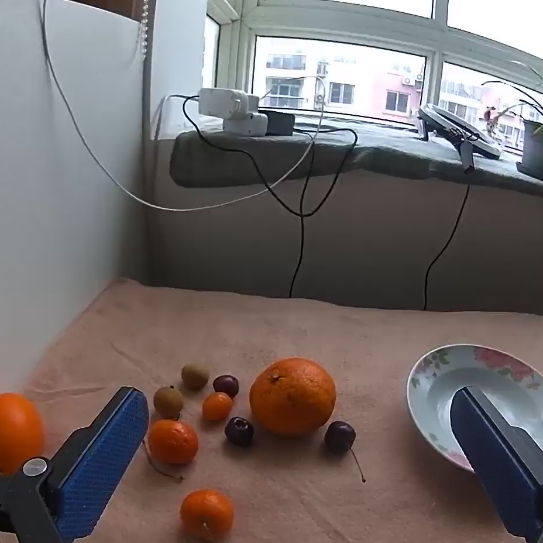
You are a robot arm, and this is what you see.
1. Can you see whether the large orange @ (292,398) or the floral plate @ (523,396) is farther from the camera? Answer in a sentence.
For the large orange @ (292,398) versus the floral plate @ (523,396), the deeper object is the floral plate.
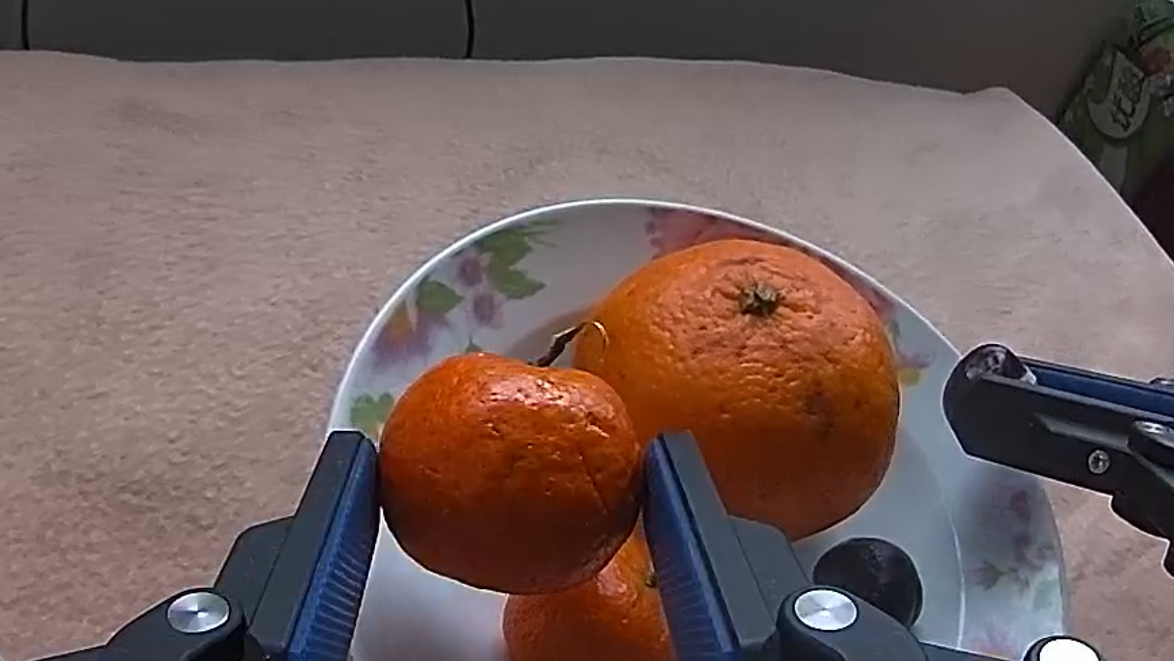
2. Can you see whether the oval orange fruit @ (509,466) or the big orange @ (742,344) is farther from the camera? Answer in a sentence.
For the oval orange fruit @ (509,466) versus the big orange @ (742,344), the deeper object is the big orange.
